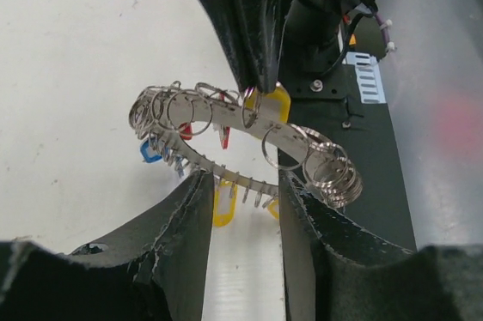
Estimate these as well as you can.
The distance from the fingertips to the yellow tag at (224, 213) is 21cm.
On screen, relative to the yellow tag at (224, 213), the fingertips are higher.
